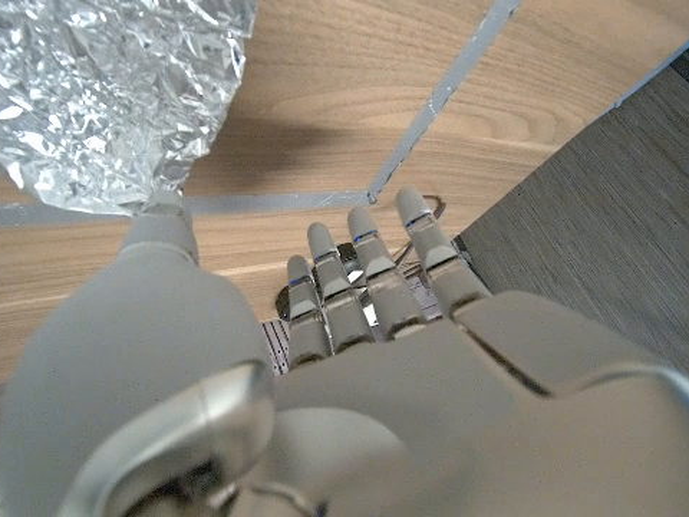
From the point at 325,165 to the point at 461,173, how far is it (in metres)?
0.16

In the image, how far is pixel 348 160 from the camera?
243mm

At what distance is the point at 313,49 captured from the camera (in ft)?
0.53

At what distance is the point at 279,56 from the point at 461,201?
0.961 ft

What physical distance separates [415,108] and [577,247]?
4.888 feet

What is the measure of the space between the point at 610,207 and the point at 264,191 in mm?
1532

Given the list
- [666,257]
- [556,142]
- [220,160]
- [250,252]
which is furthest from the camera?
[666,257]

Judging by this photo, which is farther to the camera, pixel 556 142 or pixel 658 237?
pixel 658 237

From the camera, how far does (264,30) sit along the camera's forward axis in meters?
0.14

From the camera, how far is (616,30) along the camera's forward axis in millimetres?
250

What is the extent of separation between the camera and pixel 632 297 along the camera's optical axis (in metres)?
1.28

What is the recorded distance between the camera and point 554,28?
221 millimetres

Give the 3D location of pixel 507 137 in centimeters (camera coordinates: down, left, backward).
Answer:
(-10.2, -14.8, -31.1)

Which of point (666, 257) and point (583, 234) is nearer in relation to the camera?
point (666, 257)

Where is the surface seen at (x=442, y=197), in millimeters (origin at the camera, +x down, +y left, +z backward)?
(-62, -107, -367)

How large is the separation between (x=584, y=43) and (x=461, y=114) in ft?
0.30

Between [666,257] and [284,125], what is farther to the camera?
[666,257]

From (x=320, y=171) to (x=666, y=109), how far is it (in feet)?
5.04

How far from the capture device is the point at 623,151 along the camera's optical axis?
1.30 metres

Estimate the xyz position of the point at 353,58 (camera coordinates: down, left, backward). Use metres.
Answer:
(-0.098, -0.004, -0.174)

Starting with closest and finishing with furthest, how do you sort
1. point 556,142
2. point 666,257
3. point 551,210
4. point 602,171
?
point 556,142 → point 666,257 → point 602,171 → point 551,210

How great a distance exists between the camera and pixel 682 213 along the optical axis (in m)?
1.18

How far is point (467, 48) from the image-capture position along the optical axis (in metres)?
0.20
